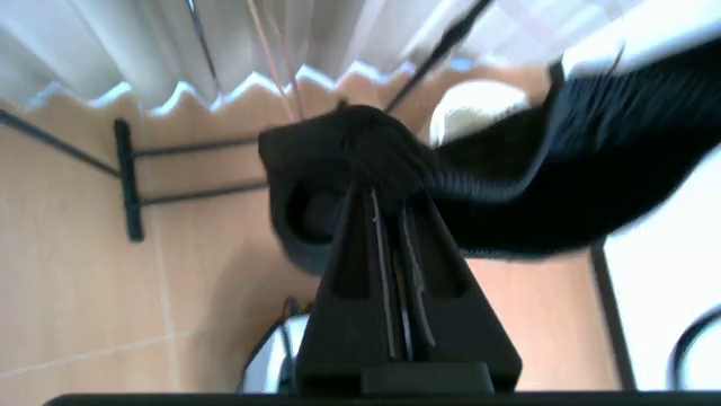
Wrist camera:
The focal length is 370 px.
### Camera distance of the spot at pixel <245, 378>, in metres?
0.998 metres

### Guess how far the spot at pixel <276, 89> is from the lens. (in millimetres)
1413 millimetres

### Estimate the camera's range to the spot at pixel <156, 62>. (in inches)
43.7 inches

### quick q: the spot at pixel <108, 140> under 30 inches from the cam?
no

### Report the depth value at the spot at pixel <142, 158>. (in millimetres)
1272 millimetres

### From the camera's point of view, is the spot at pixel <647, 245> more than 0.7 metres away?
yes

